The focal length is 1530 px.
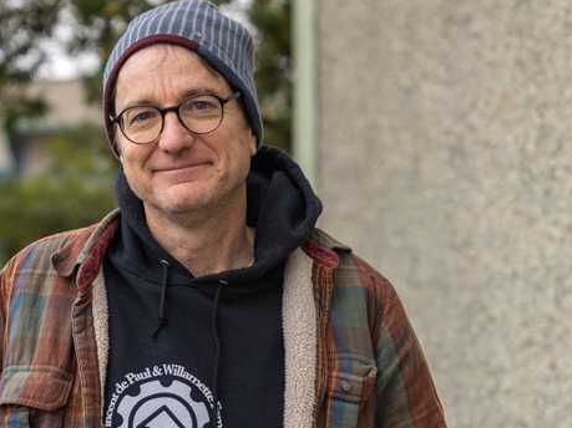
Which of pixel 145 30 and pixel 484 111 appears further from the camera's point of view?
pixel 484 111

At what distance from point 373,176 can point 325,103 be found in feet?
2.25

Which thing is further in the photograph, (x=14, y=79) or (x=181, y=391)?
(x=14, y=79)

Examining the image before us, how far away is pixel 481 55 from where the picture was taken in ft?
13.7

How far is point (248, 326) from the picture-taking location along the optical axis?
2334mm

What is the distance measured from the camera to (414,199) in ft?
15.3

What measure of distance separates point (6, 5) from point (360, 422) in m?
6.26

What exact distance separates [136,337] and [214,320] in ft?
0.41

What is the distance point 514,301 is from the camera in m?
3.93

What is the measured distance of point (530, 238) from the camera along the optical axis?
12.6 feet

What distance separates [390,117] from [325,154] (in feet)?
2.58

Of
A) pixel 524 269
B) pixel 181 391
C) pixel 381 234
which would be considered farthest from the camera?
pixel 381 234

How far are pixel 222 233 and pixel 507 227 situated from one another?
1.72 meters

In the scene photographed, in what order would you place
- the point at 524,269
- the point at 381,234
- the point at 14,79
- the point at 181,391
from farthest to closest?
1. the point at 14,79
2. the point at 381,234
3. the point at 524,269
4. the point at 181,391

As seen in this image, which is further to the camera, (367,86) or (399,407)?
(367,86)

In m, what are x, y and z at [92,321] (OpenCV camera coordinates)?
(-0.29, 0.16, 2.32)

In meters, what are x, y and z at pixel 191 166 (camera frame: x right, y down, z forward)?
(-0.14, -0.07, 2.32)

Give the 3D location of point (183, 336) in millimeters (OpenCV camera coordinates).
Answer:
(-154, 185, 2309)

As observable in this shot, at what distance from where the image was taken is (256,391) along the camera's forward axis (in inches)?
90.3

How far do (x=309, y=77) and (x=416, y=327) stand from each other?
1.50m

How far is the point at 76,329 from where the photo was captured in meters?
2.31

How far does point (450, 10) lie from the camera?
4.43m

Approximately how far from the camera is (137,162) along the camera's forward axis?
233 cm
